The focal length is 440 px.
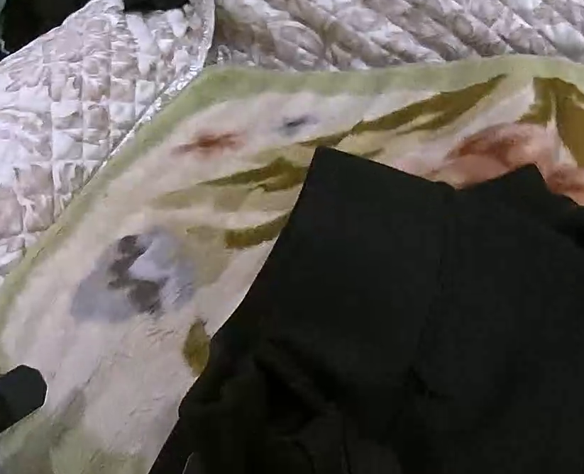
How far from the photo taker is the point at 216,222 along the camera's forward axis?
0.29 metres

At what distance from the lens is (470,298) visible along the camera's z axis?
142 millimetres

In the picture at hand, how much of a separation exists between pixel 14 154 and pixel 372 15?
0.39 m

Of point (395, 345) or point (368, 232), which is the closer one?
point (395, 345)

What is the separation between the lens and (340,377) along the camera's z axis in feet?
0.43

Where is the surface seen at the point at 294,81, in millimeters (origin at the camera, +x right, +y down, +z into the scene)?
(3, -172, 461)

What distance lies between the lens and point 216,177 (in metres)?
0.33

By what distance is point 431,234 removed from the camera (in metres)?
0.16

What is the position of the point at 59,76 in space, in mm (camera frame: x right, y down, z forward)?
(-233, -173, 382)

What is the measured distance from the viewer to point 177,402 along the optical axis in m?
0.18

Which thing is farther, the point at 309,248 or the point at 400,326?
the point at 309,248

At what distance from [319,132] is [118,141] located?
0.21 m

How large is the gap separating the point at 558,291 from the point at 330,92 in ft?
1.08

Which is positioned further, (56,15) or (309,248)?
(56,15)

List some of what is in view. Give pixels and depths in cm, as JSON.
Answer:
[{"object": "black pants", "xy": [537, 339], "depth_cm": 13.1}]

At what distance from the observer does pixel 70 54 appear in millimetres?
395

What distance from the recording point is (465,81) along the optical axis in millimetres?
353

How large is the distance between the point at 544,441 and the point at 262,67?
20.06 inches
